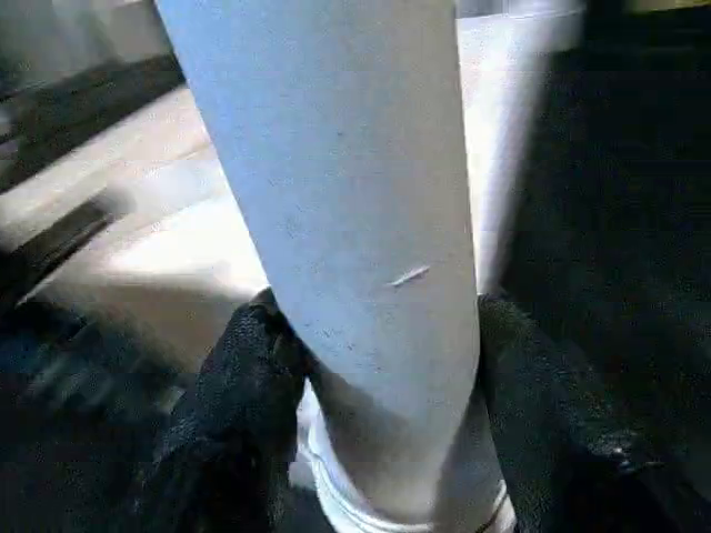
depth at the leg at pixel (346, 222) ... 6.6 cm
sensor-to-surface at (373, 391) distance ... 8.4 cm
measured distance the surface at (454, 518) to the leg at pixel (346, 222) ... 8.2 cm
